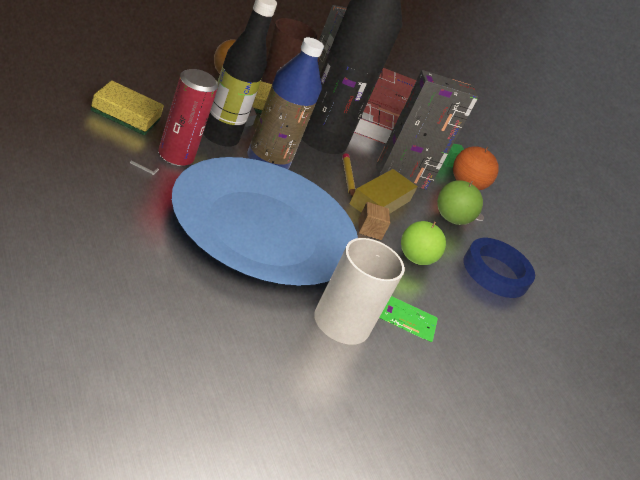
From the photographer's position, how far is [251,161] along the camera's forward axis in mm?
1249

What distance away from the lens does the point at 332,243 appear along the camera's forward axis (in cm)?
118.5

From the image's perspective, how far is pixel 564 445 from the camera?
1052 millimetres

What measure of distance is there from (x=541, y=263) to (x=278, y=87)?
51.0 centimetres

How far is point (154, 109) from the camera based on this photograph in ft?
4.11

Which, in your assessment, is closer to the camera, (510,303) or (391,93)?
(510,303)

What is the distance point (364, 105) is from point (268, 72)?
0.714 feet

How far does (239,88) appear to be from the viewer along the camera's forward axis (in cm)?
123.6

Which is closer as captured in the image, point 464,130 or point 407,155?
point 407,155

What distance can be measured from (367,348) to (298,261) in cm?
15.9

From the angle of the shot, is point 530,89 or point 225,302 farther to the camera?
point 530,89

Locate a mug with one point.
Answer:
(358,290)

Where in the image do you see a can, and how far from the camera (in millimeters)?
(187,117), 1160 millimeters

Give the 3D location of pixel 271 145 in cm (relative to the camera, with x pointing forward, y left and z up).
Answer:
(126.2, 7.2, 14.0)

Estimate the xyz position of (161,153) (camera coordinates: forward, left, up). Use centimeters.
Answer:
(120.7, 22.5, 12.3)

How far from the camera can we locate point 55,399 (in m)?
0.84

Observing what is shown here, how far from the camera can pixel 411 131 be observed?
4.390 feet

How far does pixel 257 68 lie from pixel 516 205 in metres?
0.54

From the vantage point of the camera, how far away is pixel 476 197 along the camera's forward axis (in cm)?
132.6
